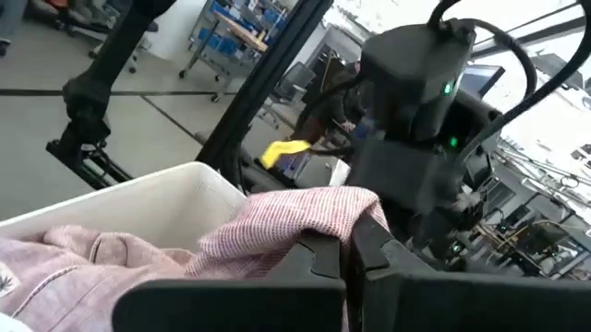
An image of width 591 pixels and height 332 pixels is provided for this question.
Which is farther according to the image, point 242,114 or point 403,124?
point 242,114

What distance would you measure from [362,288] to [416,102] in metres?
0.145

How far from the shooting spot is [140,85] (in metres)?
3.057

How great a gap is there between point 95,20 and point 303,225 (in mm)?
3998

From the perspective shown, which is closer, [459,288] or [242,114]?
[459,288]

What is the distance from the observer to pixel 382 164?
211 millimetres

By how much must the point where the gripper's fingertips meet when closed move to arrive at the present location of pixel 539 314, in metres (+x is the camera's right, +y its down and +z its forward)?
(0.018, -0.001, -0.074)

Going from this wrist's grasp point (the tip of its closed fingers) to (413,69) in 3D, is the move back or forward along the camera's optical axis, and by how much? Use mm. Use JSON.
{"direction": "forward", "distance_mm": 66}

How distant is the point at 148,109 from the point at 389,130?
2.974 meters

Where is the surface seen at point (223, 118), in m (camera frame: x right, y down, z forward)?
(-0.122, -0.080, 0.482)

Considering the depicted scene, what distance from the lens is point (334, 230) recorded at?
8.1 centimetres

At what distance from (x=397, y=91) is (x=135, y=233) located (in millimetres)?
316

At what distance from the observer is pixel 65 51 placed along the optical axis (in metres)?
2.651

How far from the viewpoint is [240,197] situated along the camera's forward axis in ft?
1.491

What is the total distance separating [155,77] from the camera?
3.432m

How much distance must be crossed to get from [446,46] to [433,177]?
0.277ft

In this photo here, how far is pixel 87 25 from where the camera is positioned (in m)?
3.005

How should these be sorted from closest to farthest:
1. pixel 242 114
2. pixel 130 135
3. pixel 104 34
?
pixel 242 114
pixel 130 135
pixel 104 34

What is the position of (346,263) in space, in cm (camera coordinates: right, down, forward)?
(1.3, 2.5, 8.0)

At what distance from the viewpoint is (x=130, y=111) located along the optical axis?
253.7 cm

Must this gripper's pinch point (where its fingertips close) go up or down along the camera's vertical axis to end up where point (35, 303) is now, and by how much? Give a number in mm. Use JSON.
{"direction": "down", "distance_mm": 73}

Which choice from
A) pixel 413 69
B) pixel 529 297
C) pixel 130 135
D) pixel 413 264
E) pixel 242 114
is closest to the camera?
pixel 529 297

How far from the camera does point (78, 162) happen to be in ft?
1.850

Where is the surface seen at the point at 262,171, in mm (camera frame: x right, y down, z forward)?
(-118, 13, 963)

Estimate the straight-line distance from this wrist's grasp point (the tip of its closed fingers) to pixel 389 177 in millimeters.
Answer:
112

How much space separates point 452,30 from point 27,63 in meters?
2.963

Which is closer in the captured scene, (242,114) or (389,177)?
(389,177)
